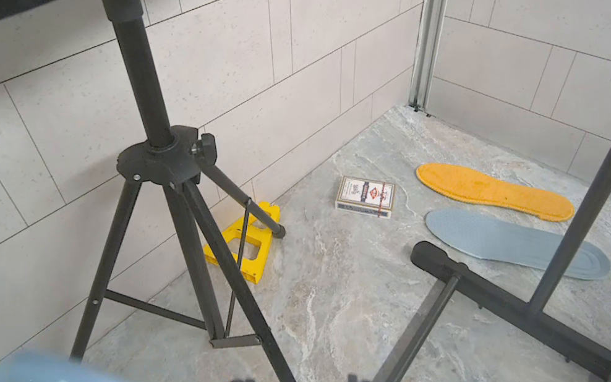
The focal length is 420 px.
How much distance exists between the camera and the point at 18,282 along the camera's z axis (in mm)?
444

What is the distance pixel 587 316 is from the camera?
53.2 cm

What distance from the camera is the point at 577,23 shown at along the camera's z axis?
669mm

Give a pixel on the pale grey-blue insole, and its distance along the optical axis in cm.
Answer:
(515, 243), 61.1 cm

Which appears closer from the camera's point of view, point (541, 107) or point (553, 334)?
point (553, 334)

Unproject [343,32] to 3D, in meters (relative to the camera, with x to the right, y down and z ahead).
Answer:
(0.060, -0.238, 0.645)

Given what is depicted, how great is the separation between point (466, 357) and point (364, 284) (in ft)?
0.480

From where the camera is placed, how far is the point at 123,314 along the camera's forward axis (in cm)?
53.4

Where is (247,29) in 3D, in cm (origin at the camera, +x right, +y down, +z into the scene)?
(-7.3, -18.9, 50.3)

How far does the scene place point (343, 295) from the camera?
561 millimetres

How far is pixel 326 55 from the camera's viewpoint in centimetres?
63.8

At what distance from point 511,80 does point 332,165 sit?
39.2 cm

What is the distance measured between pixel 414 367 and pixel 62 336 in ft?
1.387

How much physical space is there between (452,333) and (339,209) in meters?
0.236

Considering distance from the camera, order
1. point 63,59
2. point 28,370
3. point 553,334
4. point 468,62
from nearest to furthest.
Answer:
1. point 28,370
2. point 63,59
3. point 553,334
4. point 468,62

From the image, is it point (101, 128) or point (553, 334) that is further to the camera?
point (553, 334)

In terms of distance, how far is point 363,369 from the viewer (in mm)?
492

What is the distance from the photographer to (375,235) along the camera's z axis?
0.628 m
